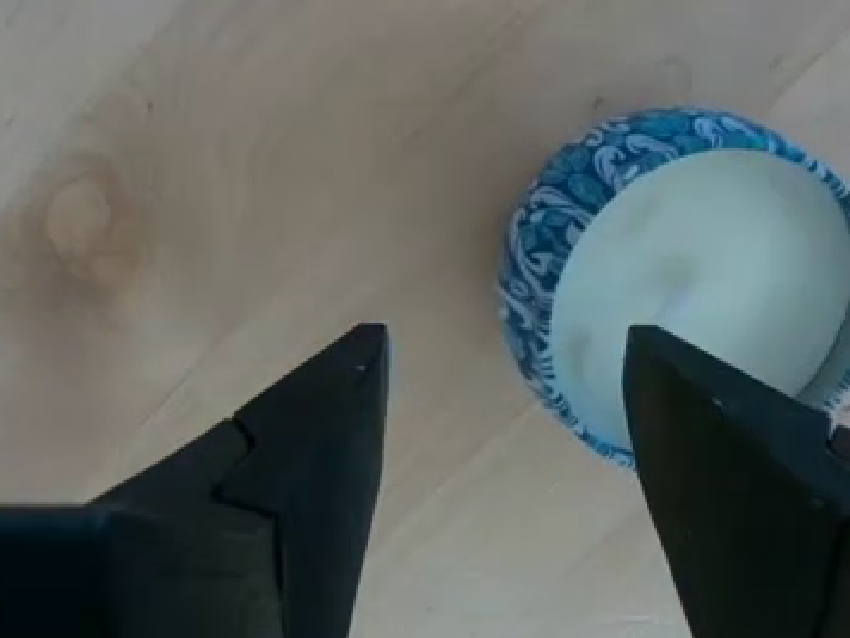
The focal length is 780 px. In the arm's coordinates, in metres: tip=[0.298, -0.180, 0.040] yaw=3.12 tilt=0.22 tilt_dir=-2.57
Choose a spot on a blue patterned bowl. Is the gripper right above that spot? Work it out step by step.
Blue patterned bowl: at (633, 142)
Spot straight below the gripper: (443, 270)
Error right in the image ≈ 0.025 m
Error up in the image ≈ 0.028 m
Image right, in the arm's axes = (cos(yaw), sin(yaw)) = (cos(3.12), sin(3.12)) = (-1.000, 0.022)
Image up, in the arm's axes = (-sin(yaw), cos(yaw)) = (-0.022, -1.000)
Move = error right × image right + error up × image up = 0.025 × (-1.000, 0.022) + 0.028 × (-0.022, -1.000) = (-0.026, -0.027) m
Target = tip + move = (0.298, -0.180) + (-0.026, -0.027) = (0.272, -0.207) m
Length of the move = √((-0.026)² + (-0.027)²) = 0.037 m
Lined up (within 0.02 m)? 0.037 ≥ 0.02, so no
